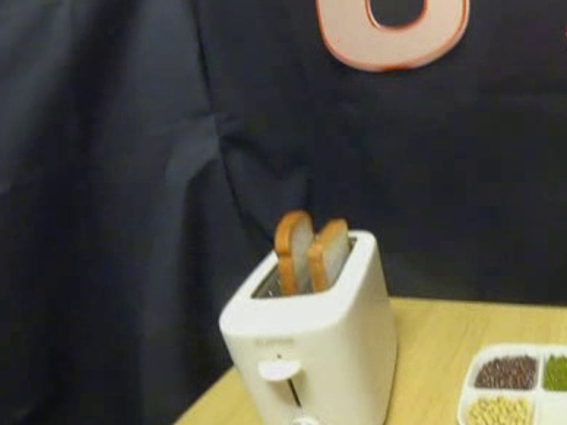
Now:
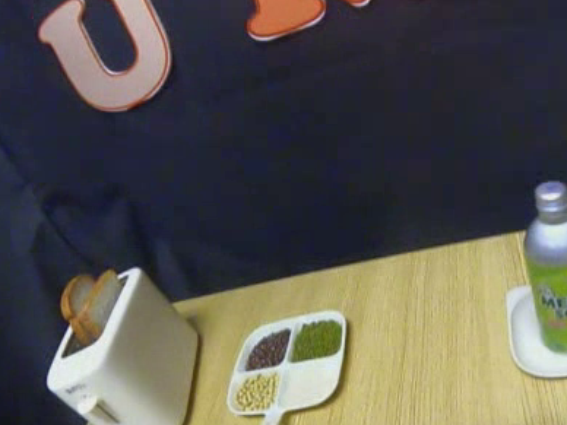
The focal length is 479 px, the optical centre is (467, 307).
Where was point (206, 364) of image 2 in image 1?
[407, 370]
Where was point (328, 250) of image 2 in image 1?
[549, 289]
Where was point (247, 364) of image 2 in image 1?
[479, 381]
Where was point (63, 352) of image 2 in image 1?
[253, 293]
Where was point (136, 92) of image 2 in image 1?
[401, 55]
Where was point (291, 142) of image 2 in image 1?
out of view
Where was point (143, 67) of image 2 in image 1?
[424, 32]
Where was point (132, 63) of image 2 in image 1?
[411, 23]
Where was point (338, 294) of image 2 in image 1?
out of view
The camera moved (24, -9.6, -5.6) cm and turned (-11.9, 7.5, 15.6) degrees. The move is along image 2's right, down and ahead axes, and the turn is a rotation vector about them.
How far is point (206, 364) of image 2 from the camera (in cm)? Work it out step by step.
Same point in image 1: (407, 370)
Lens distortion: too large to triangulate
Depth ≈ 61.6 cm
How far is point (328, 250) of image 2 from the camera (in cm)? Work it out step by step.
Same point in image 1: (549, 289)
Lens distortion: too large to triangulate
Depth ≈ 80.0 cm
